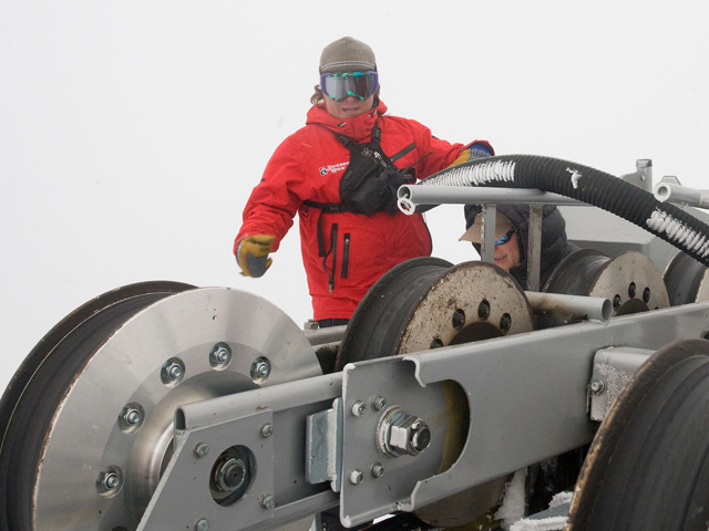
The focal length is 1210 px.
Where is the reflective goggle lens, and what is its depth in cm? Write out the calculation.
Position in the image: (349, 84)
Endpoints: (320, 85), (378, 84)
Size in pixels = sqrt((378 - 320)**2 + (85 - 84)**2) = 58 px
Physical size ~ 17.7 cm
Distance = focal length * physical size / size in pixels = 1210 * 17.7 / 58 = 369.3 cm
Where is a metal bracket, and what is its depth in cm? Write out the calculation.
Position in the image: (202, 468)
Endpoints: (139, 529), (271, 425)
Size in pixels = sqrt((271 - 139)**2 + (529 - 425)**2) = 168 px
Physical size ~ 28.3 cm
Distance = focal length * physical size / size in pixels = 1210 * 28.3 / 168 = 203.8 cm
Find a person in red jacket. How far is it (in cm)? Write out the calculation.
Position in the image: (345, 187)
Endpoints: (314, 318), (371, 50)
Size in pixels = sqrt((371 - 314)**2 + (318 - 50)**2) = 274 px
Physical size ~ 84.5 cm
Distance = focal length * physical size / size in pixels = 1210 * 84.5 / 274 = 373.2 cm
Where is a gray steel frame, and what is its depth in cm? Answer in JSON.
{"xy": [418, 391], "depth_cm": 228.1}
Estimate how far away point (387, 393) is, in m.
2.218
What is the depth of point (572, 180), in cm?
271.3
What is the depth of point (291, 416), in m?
2.149
